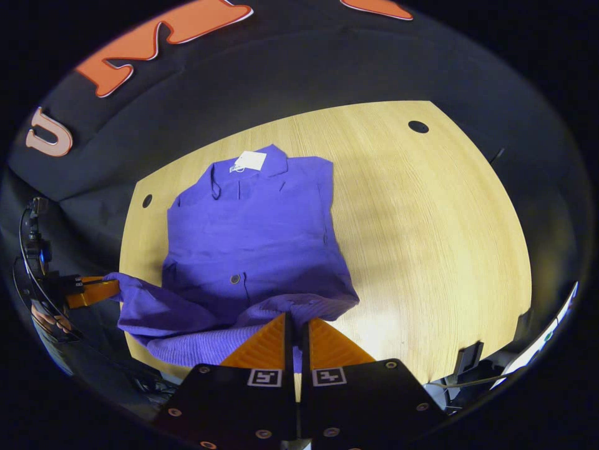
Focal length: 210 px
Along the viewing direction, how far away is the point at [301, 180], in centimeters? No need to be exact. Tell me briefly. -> The camera sees the point at [301, 180] at a depth of 39 centimeters.
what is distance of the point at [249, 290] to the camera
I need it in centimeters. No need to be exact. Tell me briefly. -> The estimated depth of the point at [249, 290] from the camera is 32 centimeters.
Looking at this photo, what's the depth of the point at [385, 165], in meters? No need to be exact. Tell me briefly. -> Looking through the camera, the point at [385, 165] is about 0.37 meters away.
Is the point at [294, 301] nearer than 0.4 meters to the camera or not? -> yes
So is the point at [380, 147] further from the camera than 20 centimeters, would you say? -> yes
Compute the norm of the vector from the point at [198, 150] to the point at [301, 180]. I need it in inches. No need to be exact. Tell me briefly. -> Between the point at [198, 150] and the point at [301, 180], the distance is 15 inches.
